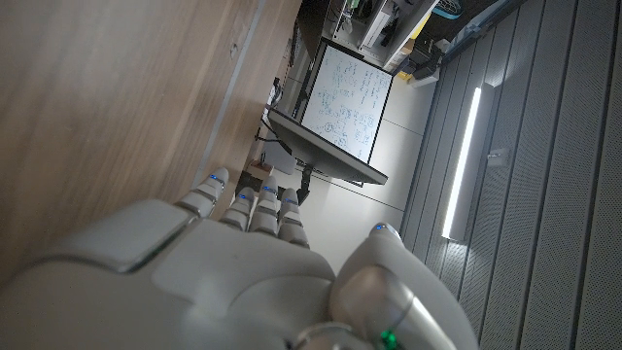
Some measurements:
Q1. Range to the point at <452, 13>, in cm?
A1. That's 202.3cm.

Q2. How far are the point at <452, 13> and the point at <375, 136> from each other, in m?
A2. Just about 1.236m.

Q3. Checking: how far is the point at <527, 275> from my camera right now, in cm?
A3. Around 121.3cm.

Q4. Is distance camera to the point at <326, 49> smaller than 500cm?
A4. yes

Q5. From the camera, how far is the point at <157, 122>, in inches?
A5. About 6.3in.

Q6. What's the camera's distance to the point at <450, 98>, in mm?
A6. The camera is 2419mm from the point at <450, 98>.

